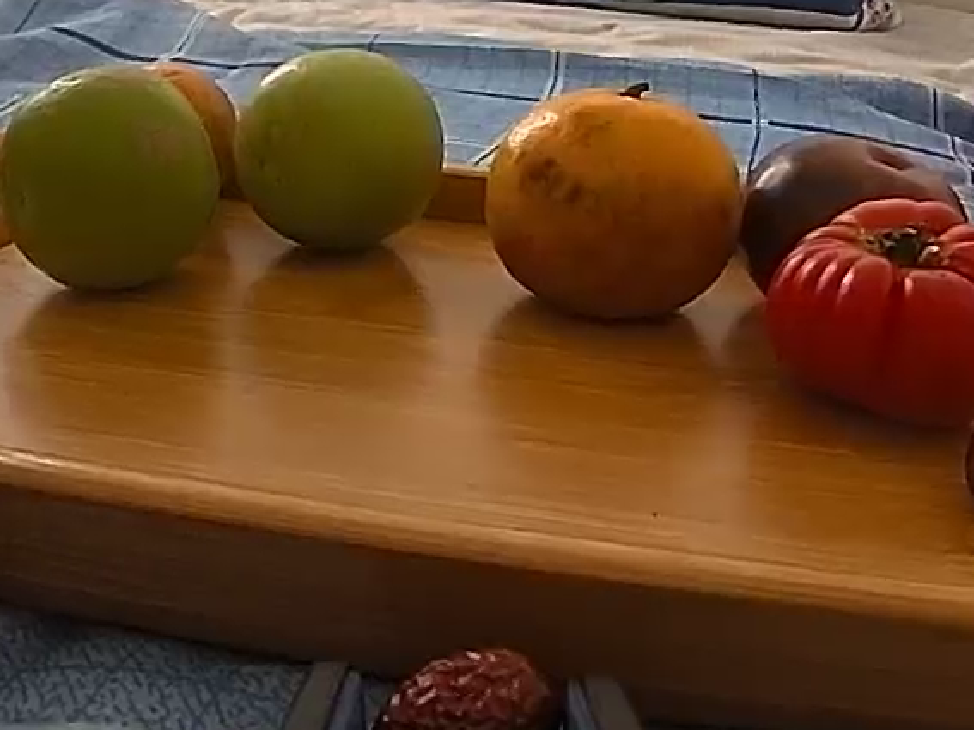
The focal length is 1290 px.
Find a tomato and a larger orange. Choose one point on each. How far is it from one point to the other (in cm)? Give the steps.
Tomato: pixel (906, 311), depth ≈ 25.6 cm
Larger orange: pixel (610, 210), depth ≈ 30.3 cm
Gap across the image ≈ 6.3 cm
Depth gap = 30.3 - 25.6 = 4.7 cm
Distance = √(gap across the image² + depth gap²) = √(6.3² + 4.7²) = 7.9 cm
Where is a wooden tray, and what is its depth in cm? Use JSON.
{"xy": [371, 459], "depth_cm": 24.6}
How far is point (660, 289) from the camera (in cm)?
31.3
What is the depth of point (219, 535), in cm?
18.3
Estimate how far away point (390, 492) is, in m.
0.234
